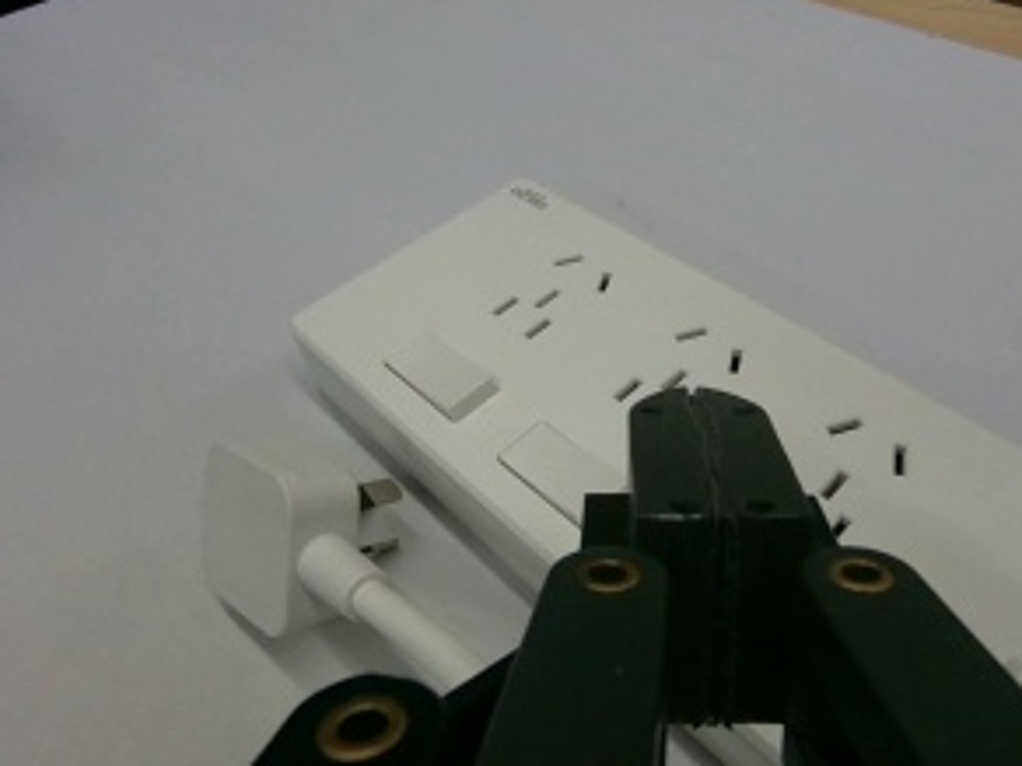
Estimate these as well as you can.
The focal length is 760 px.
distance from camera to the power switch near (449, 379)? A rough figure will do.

Roughly 0.18 m from the viewpoint.

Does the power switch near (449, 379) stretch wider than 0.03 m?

No.

